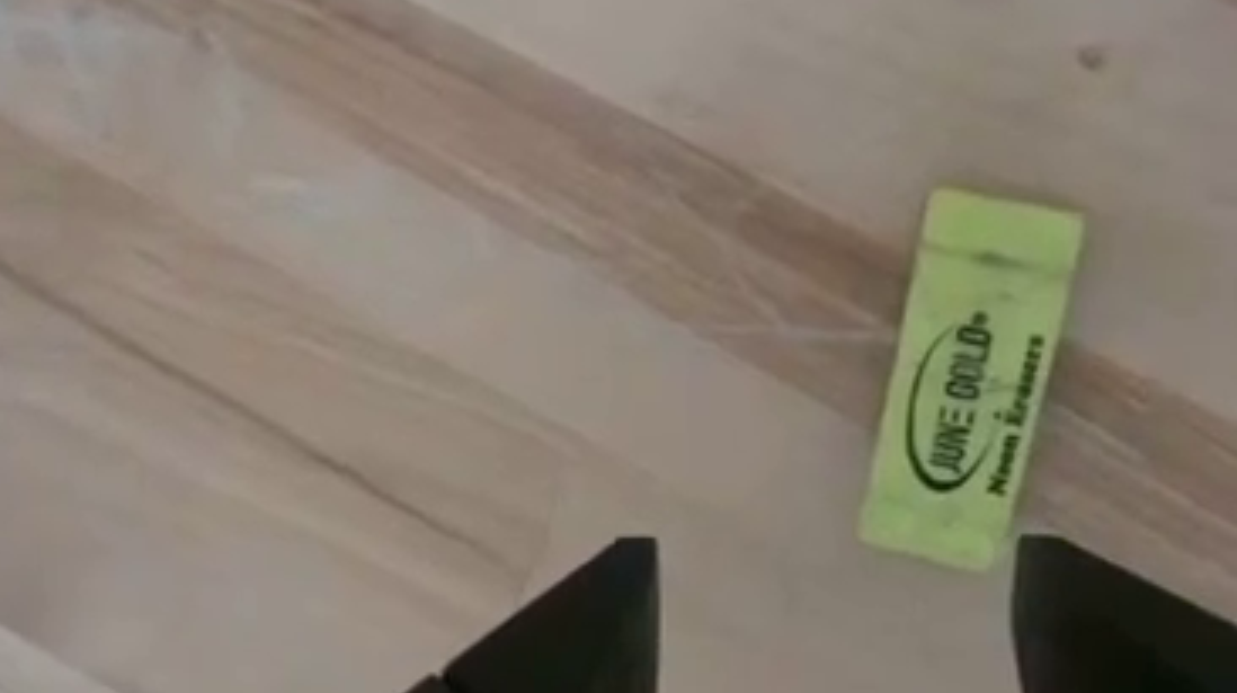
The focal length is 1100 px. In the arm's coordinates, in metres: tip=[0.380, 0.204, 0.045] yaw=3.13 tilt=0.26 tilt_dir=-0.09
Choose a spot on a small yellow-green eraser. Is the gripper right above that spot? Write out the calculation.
Small yellow-green eraser: pixel (998, 248)
Going straight down, the gripper lands at: (888, 430)
Offset right in the picture ≈ 0.012 m
Offset up in the picture ≈ 0.025 m
Picture right, in the arm's axes = (cos(yaw), sin(yaw)) = (cos(3.13), sin(3.13)) = (-1.000, 0.012)
Picture up, in the arm's axes = (-sin(yaw), cos(yaw)) = (-0.012, -1.000)
Move = offset right * picture right + offset up * picture up = 0.012 * (-1.000, 0.012) + 0.025 * (-0.012, -1.000) = (-0.012, -0.025) m
Goal = tip + move = (0.380, 0.204) + (-0.012, -0.025) = (0.368, 0.179) m
Length of the move = sqrt((-0.012)^2 + (-0.025)^2) = 0.028 m
Lined up (within 0.02 m)? 0.028 >= 0.02, so no
